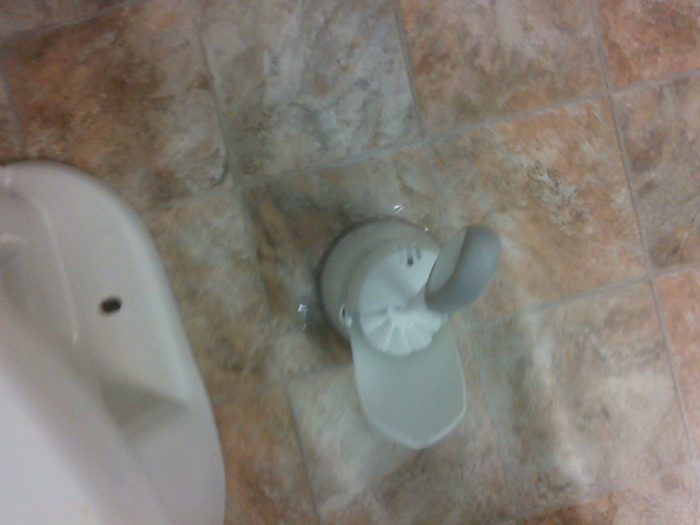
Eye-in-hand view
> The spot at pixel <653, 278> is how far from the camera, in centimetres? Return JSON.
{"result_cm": 69.7}
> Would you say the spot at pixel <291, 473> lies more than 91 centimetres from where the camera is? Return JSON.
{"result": false}
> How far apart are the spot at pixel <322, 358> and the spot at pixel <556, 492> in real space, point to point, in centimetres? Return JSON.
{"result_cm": 28.2}
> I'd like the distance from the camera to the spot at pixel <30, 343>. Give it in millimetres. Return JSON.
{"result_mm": 330}
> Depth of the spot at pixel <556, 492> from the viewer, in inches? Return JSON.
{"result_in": 27.5}
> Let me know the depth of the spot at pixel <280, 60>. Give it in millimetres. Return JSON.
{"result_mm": 673}
